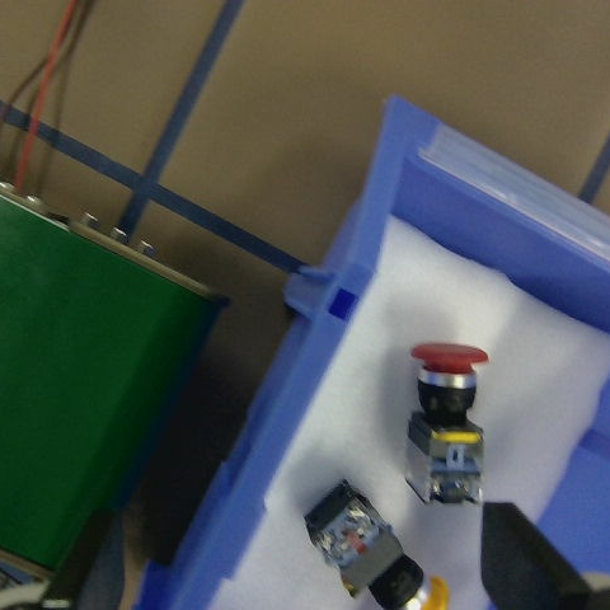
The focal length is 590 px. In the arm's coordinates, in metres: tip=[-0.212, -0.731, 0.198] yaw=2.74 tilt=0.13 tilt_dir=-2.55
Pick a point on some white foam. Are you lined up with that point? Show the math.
White foam: pixel (552, 362)
Spot straight below the gripper: (276, 460)
Gap right in the image ≈ 0.169 m
Gap up in the image ≈ 0.021 m
Image right, in the arm's axes = (cos(yaw), sin(yaw)) = (cos(2.74), sin(2.74)) = (-0.920, 0.391)
Image up, in the arm's axes = (-sin(yaw), cos(yaw)) = (-0.391, -0.920)
Move = gap right * image right + gap up * image up = 0.169 * (-0.920, 0.391) + 0.021 * (-0.391, -0.920) = (-0.164, 0.047) m
Target = tip + move = (-0.212, -0.731) + (-0.164, 0.047) = (-0.376, -0.684) m
Length of the move = sqrt((-0.164)^2 + 0.047^2) = 0.171 m
Lined up (within 0.02 m)? 0.171 >= 0.02, so no
